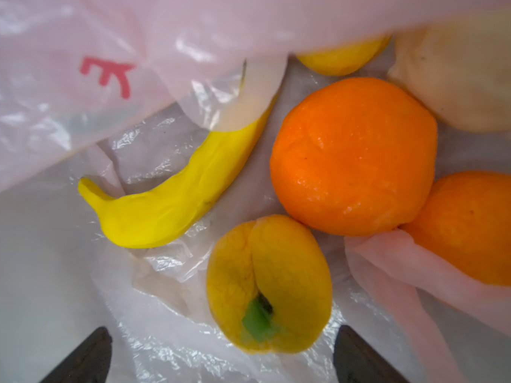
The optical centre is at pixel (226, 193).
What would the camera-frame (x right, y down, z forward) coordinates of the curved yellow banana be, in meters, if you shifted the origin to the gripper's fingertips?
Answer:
(-0.026, -0.046, 0.044)
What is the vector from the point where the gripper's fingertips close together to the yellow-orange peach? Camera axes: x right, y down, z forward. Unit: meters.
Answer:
(0.021, -0.014, 0.015)
